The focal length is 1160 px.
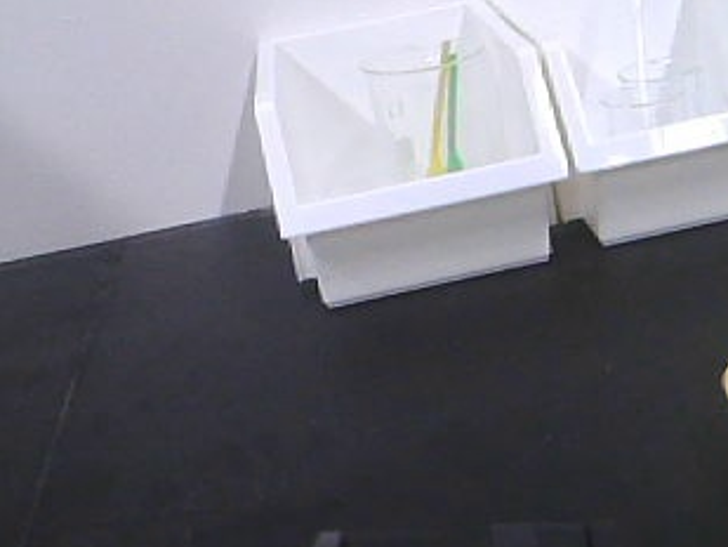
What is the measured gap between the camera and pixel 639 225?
645mm

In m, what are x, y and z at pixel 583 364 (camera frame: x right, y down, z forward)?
(0.102, 0.042, 0.531)

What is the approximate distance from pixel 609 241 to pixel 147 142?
34.3 centimetres

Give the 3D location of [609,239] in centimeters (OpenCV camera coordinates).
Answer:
(13.9, -1.9, 64.8)

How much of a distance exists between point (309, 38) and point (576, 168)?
0.861 feet

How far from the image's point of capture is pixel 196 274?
741mm

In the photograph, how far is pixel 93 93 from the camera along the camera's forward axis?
31.82 inches

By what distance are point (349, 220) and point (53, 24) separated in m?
0.30

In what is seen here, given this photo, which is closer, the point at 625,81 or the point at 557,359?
the point at 557,359

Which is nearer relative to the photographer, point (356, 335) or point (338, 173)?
point (356, 335)

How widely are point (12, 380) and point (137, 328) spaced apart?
0.240 ft

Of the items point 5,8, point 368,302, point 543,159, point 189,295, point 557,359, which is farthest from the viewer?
point 5,8

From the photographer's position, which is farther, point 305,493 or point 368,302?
point 368,302

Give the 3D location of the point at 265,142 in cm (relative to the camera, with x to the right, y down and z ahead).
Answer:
(-5.2, -6.9, 62.7)

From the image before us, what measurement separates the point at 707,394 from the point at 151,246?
0.44 m

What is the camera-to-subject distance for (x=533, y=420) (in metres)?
0.49

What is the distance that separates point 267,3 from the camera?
0.80 m

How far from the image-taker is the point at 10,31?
2.593 feet

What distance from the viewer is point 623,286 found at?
598mm

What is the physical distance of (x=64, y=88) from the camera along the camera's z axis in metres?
0.81

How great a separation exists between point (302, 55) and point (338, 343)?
0.27m

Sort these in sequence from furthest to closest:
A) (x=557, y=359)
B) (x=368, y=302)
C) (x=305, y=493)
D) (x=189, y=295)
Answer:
(x=189, y=295)
(x=368, y=302)
(x=557, y=359)
(x=305, y=493)

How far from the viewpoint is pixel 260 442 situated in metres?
0.53
